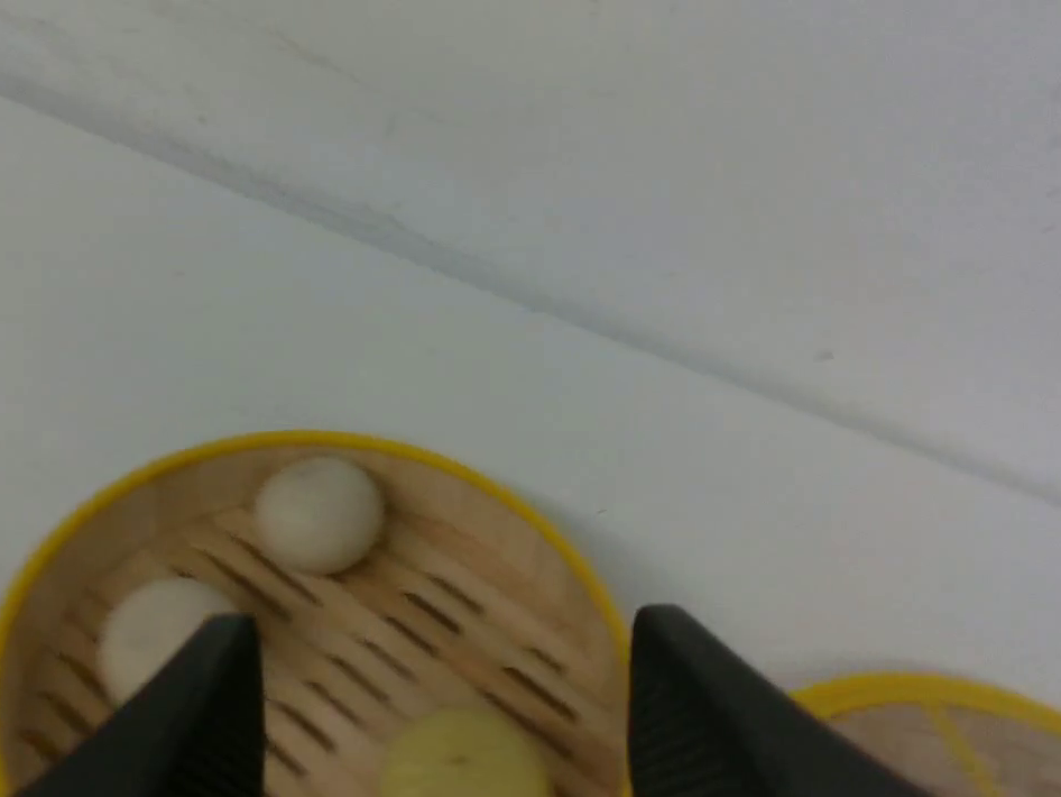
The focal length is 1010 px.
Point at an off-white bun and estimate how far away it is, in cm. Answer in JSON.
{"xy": [320, 501], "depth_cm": 40.1}
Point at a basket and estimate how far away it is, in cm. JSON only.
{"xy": [469, 619], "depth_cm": 41.0}
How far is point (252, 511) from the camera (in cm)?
43.9
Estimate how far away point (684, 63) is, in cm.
49.1
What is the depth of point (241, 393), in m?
0.55
